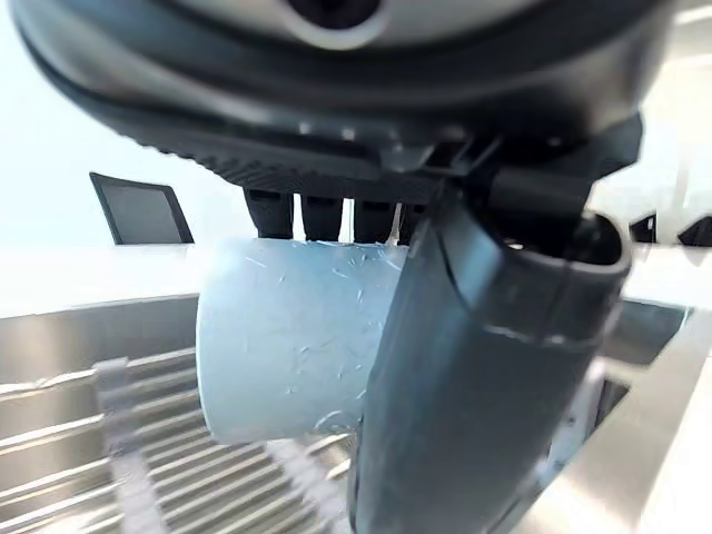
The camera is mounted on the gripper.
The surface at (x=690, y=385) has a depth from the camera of 0.157 meters.
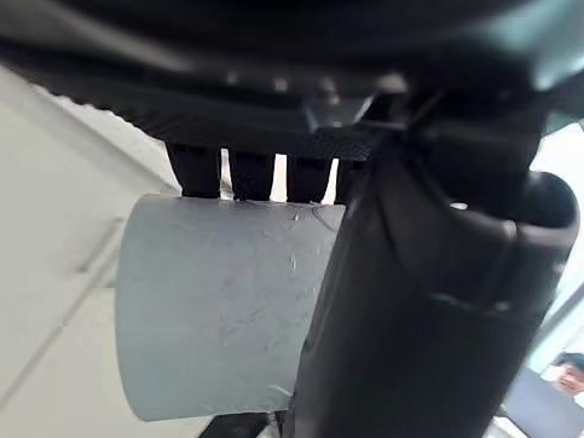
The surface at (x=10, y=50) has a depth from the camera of 0.053 meters.
